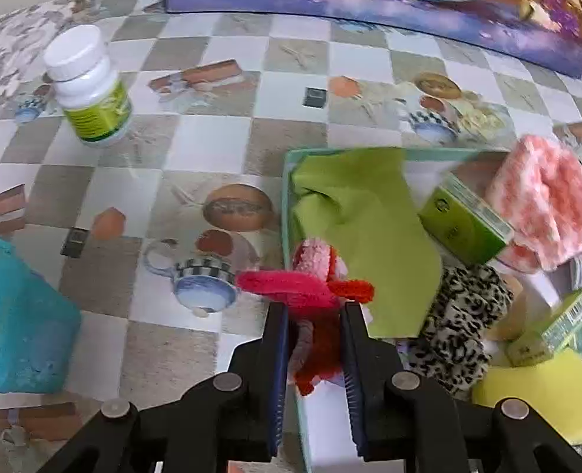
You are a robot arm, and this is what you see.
Q1. From where this photo was taken, how far away is the surface at (31, 12)?
A1. 40.6 centimetres

Q2. Is the surface at (534, 142) in excess of 9 centimetres from the lens? Reply YES or NO.
A2. YES

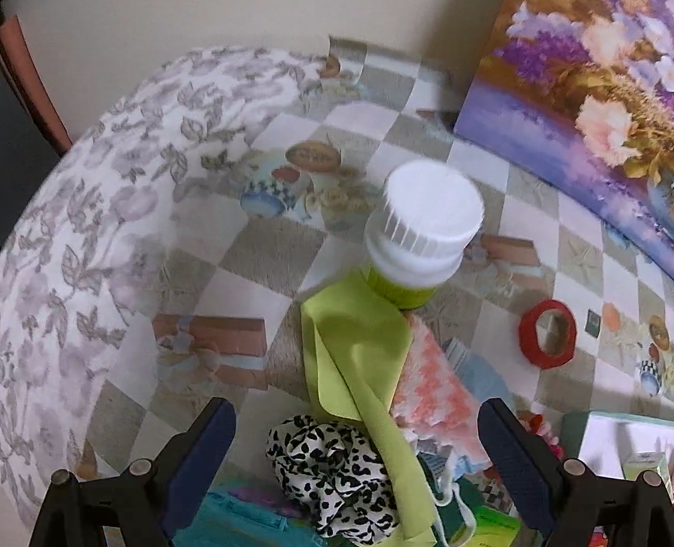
Q3. From where this photo was taken, how far away is the surface at (316, 247)?
A3. 24.3 centimetres

Q4. Is the surface at (156, 182) in excess of 10 centimetres from the lens? Reply YES or NO.
A4. YES

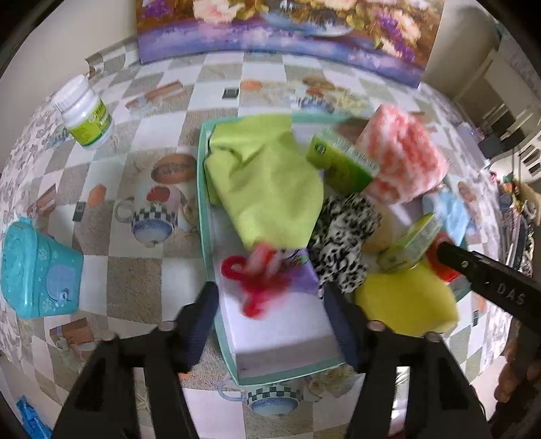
Q5. From where this photo was taken, how far away is the surface at (210, 125)?
A5. 18.2 centimetres

Q6. Is the surface at (194, 278) in excess of 22 centimetres from the lens? Reply YES or NO.
A6. NO

